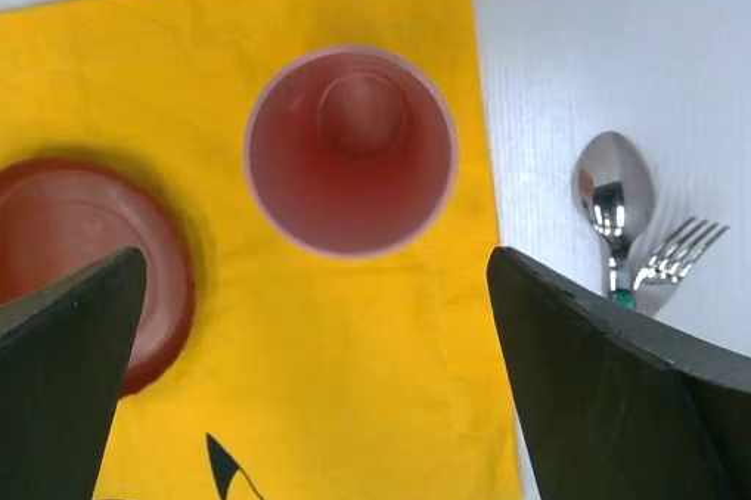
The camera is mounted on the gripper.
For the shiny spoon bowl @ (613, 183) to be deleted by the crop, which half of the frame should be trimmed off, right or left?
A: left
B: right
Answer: B
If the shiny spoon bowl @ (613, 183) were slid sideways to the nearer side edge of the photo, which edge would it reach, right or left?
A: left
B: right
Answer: B
